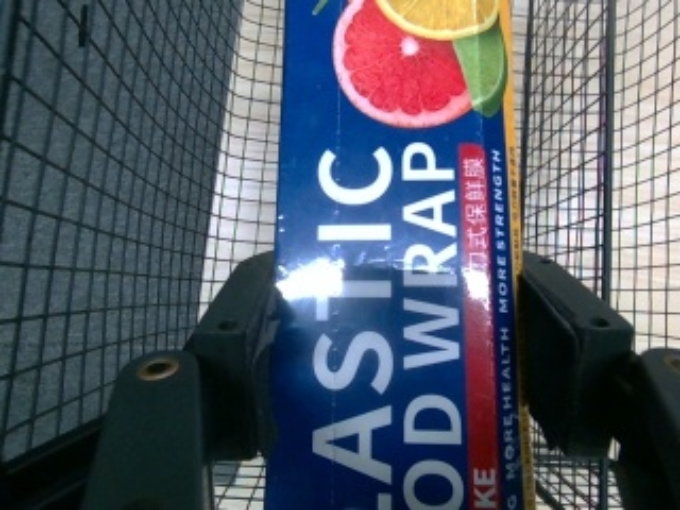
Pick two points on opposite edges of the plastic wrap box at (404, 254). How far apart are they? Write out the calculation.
Physical size: about 4.6 cm
Edges: (275, 260), (519, 250)
Size in the image = sqrt((519 - 275)^2 + (260 - 250)^2) = 244 px
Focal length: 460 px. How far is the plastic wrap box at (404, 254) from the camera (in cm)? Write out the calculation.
Depth = focal length * physical size / size in the image = 460 * 4.6 / 244 = 8.7 cm
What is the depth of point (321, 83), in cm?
9.0
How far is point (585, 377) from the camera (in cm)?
7.0
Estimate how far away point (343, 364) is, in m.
0.082
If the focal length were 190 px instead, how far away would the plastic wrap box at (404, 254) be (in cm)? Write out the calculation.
Depth = focal length * physical size / size in the image = 190 * 4.6 / 244 = 3.6 cm
